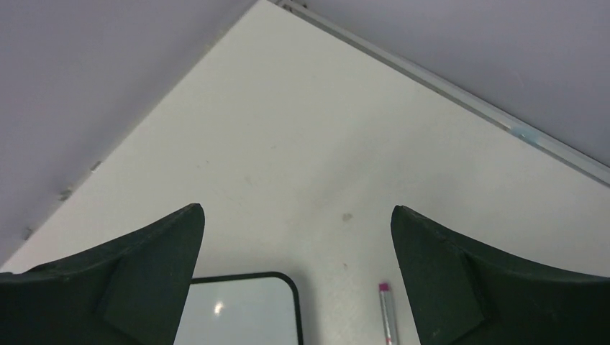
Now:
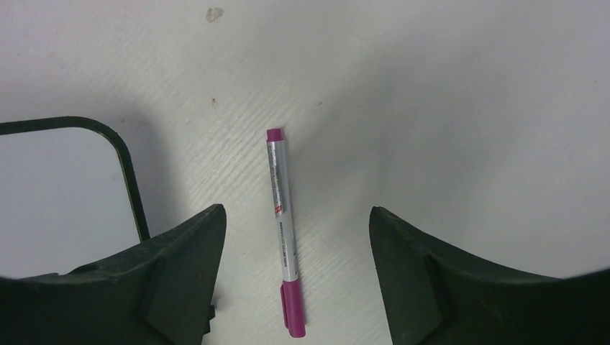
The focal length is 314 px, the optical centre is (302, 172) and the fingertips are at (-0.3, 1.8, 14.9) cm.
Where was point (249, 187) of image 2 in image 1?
[367, 324]
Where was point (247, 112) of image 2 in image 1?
[366, 273]
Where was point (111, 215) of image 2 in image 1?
[285, 333]
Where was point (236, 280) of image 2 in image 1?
out of view
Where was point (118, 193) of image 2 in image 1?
[291, 319]
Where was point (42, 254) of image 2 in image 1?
out of view
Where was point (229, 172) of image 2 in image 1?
[354, 313]
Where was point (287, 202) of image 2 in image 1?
[394, 334]
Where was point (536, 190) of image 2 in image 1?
out of view
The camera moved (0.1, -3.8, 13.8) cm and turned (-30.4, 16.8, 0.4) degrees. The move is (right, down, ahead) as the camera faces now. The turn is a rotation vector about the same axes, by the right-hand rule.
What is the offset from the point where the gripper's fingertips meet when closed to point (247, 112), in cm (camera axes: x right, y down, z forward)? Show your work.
In image 1: (366, 273)
Lens distortion: small
Corrected for the turn = (366, 273) rotated by (30.4, -16.8, -0.4) degrees = (270, 100)
Shift in x = 270 - 247 = 23 px
Pixels from centre = 270 - 302 = -32 px
Depth = (focal length × move right - pixels from centre × move ahead) / shift = (314 × 0.1 - (-32) × 13.8) / 23 = (31.4 - (-441.6)) / 23 = 473 / 23 = 20.6 cm
Right of the camera = (x - centre x) × depth / focal length = (247 - 302) × 20.6 / 314 = -3.6 cm
Down from the camera = (y - centre y) × depth / focal length = (112 - 172) × 20.6 / 314 = -3.9 cm
Offset = (right, down, depth) - fingertips = (-3.6, -3.9, 20.6) - (-0.3, 1.8, 14.9) = (-3.3, -5.7, 5.7) cm
Between the fingers? no
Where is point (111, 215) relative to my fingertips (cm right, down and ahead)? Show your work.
In image 1: (285, 333)
Lens distortion: small
Corrected for the turn = (285, 333) rotated by (30.4, -16.8, -0.4) degrees = (194, 157)
Shift in x = 194 - 111 = 83 px
Pixels from centre = 194 - 302 = -108 px
Depth = (focal length × move right - pixels from centre × move ahead) / shift = (314 × 0.1 - (-108) × 13.8) / 83 = (31.4 - (-1490.4)) / 83 = 1521.8 / 83 = 18.3 cm
Right of the camera ≈ -11.3 cm
Down from the camera ≈ 2.6 cm
Offset = (right, down, depth) - fingertips = (-11.3, 2.6, 18.3) - (-0.3, 1.8, 14.9) = (-11.0, 0.8, 3.4) cm
Between the fingers? no
